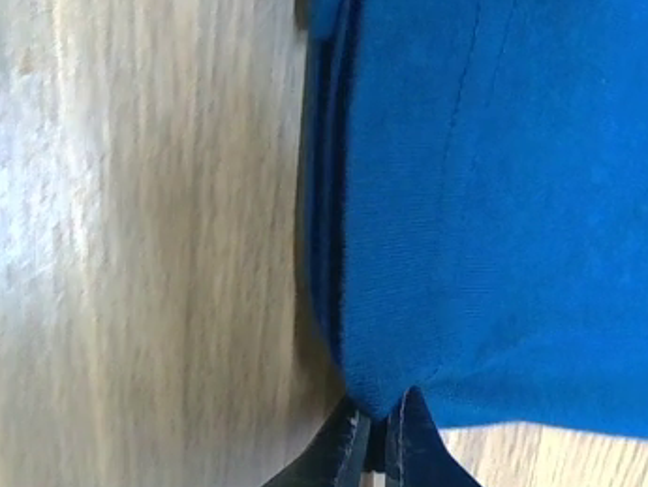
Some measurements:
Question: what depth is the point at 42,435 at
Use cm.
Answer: ~13.8 centimetres

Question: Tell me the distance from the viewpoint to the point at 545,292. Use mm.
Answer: ~149 millimetres

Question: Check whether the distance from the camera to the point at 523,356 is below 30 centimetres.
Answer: Yes

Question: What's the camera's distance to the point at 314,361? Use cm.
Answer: ~14.5 centimetres

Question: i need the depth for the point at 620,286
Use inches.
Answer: ~6.0 inches

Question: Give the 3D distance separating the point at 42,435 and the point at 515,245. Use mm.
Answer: ~96 millimetres

